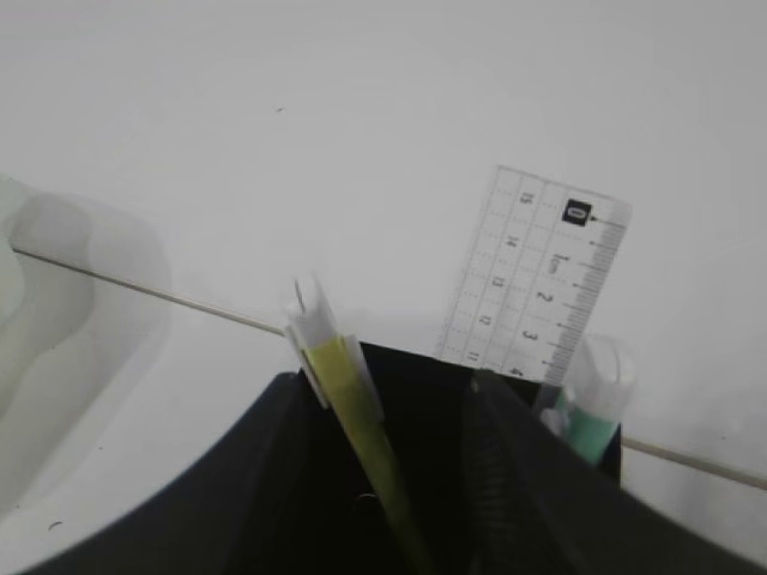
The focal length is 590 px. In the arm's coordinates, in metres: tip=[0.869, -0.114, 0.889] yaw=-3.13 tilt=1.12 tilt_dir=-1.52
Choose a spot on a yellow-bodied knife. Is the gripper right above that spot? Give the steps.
Yellow-bodied knife: pixel (356, 409)
Spot straight below the gripper: (391, 457)
Gap right in the picture ~ -0.007 m
Gap up in the picture ~ 0.006 m
Picture right, in the arm's axes = (cos(yaw), sin(yaw)) = (cos(-3.13), sin(-3.13)) = (-1.000, -0.012)
Picture up, in the arm's axes = (-sin(yaw), cos(yaw)) = (0.012, -1.000)
Move = gap right * picture right + gap up * picture up = -0.007 * (-1.000, -0.012) + 0.006 * (0.012, -1.000) = (0.007, -0.006) m
Target = tip + move = (0.869, -0.114) + (0.007, -0.006) = (0.876, -0.120) m
Length of the move = sqrt(0.007**2 + (-0.006)**2) = 0.009 m
Lined up (within 0.02 m)? 0.009 < 0.02, so yes
